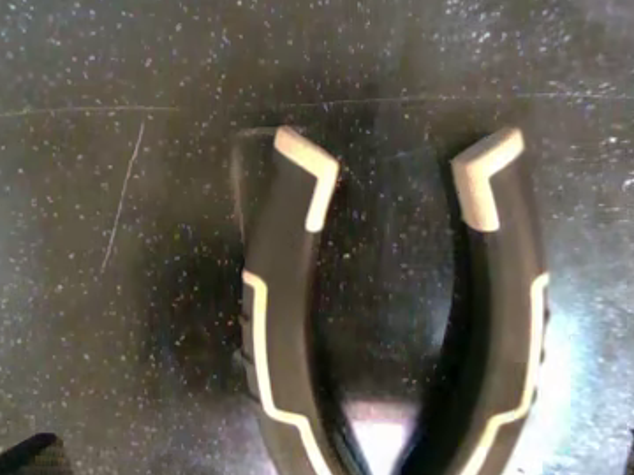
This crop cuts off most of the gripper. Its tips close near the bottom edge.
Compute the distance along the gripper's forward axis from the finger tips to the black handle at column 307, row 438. ~0.9 cm
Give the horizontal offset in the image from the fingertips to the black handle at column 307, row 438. left 0.6 cm
